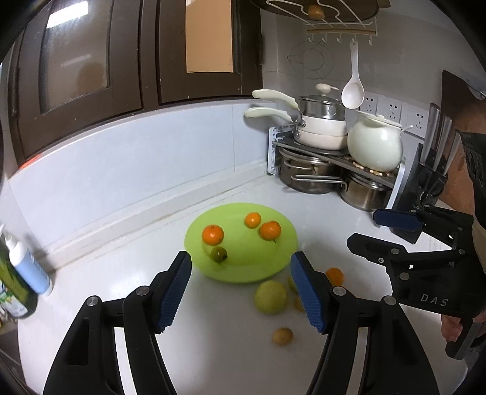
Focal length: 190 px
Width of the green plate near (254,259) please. around 217 mm
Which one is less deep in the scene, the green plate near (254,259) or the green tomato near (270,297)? the green tomato
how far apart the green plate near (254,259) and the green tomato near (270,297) around 103 mm
